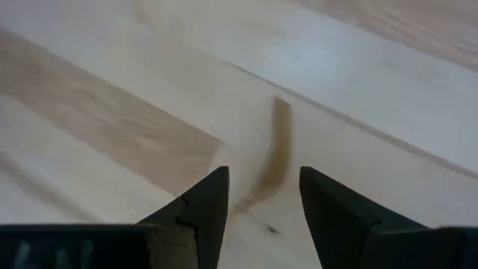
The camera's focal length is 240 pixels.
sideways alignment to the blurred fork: 0.3 in right
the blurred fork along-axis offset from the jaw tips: 1.3 in
